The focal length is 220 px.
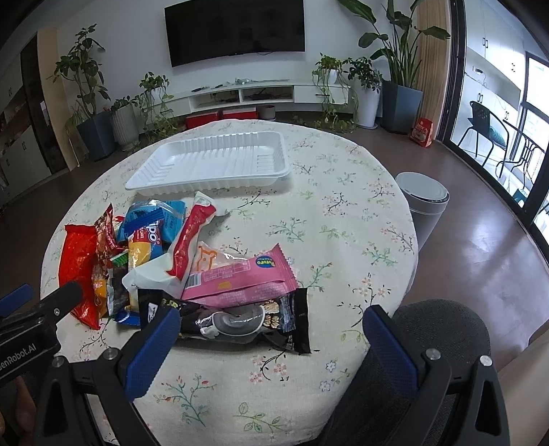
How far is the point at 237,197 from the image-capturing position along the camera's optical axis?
1.013 ft

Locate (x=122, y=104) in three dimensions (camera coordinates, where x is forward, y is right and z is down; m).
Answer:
(1.673, -1.556, -1.287)

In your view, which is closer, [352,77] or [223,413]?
[223,413]

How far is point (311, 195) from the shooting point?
0.303 m

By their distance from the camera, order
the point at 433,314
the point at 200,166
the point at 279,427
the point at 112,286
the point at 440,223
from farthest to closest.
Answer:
the point at 440,223
the point at 200,166
the point at 112,286
the point at 433,314
the point at 279,427

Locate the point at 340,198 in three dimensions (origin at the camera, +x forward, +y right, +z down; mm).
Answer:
(295, 90, -35)

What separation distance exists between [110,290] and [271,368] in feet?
0.527

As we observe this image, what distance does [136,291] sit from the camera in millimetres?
151

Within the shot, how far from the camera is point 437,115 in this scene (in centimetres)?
165.3

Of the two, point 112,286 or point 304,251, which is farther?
point 304,251

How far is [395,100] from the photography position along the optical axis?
165.7 centimetres

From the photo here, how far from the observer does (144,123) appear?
1.891m

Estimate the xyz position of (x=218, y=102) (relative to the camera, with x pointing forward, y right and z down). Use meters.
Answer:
(2.004, -0.565, -1.262)

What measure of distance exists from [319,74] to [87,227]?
2.137 metres

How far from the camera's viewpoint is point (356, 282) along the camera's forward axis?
0.630ft

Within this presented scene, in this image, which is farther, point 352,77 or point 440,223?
point 352,77

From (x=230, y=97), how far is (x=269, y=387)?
7.823 feet

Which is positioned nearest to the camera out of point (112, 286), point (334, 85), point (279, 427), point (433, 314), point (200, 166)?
point (279, 427)

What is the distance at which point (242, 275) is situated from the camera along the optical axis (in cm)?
16.7

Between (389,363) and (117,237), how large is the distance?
27.9cm

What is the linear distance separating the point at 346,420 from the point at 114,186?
52.6cm

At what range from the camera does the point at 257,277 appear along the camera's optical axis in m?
0.167

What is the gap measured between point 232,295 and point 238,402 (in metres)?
0.084
